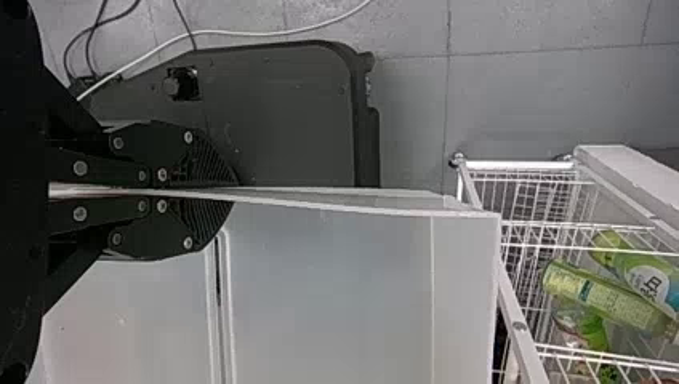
Operator: what is distance of the surface at (98,52) to the camera
[centimetres] Number only.
Robot: 105.9
Operator: am i right that the surface at (108,63) is further from camera than the surface at (486,66)
Robot: yes
Operator: What's the depth to the surface at (61,16)? [centimetres] Number only.
Robot: 104.2
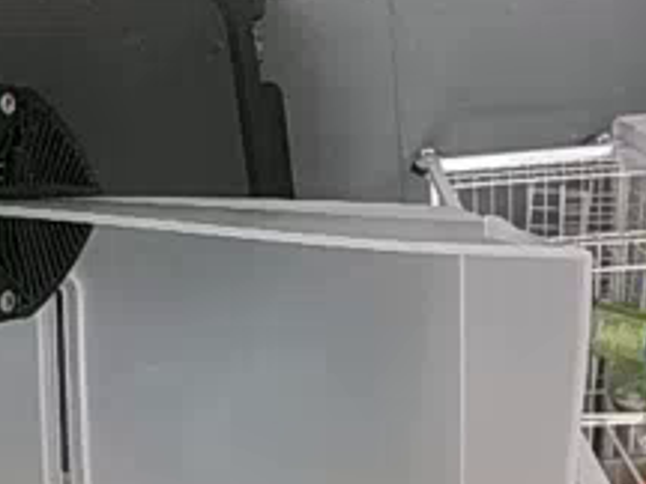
Operator: what is distance of the surface at (336,147) to the camera
[centimetres] Number only.
Robot: 100.8
Operator: am i right that the surface at (393,150) is further from camera than the surface at (85,7)
Robot: yes
Operator: What's the depth to the surface at (243,153)? [centimetres] Number only.
Robot: 67.5
